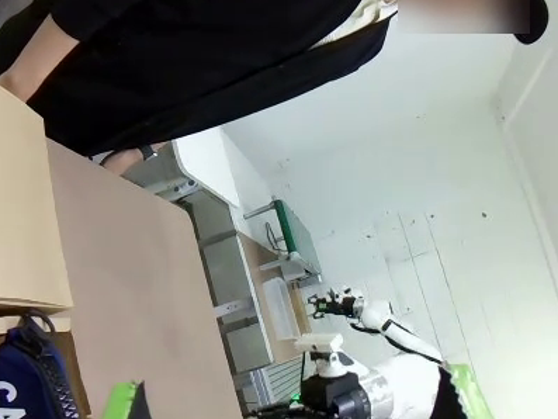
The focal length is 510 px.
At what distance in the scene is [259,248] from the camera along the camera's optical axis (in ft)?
6.97

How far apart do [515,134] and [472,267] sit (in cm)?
101.8

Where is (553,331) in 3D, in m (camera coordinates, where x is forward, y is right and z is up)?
(3.053, 1.871, -0.789)

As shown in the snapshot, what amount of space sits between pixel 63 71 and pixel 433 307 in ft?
9.56

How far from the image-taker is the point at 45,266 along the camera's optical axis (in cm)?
49.8

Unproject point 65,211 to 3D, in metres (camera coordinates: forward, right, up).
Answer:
(0.740, -0.329, 0.001)

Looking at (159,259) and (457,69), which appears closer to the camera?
(159,259)

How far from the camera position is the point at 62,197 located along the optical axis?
2.436ft

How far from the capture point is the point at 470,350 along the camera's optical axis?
309.9 cm

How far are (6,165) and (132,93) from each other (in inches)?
14.69

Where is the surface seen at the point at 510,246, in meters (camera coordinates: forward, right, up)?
(3.252, 1.593, -0.231)

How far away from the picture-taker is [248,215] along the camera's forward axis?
2086 mm

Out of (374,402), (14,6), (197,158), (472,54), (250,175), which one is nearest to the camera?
(374,402)

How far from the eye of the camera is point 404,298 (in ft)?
10.63

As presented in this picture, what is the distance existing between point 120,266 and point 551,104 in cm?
284.8

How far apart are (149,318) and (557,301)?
3.11 m

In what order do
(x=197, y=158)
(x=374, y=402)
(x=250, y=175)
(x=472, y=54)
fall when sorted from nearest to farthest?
(x=374, y=402)
(x=197, y=158)
(x=250, y=175)
(x=472, y=54)

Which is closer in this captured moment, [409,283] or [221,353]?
[221,353]

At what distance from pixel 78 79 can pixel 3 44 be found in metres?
0.15

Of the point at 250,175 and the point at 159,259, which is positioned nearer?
the point at 159,259

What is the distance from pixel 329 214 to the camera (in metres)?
3.46

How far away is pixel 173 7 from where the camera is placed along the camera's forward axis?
0.72 m

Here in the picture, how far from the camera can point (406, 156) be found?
3.50 m
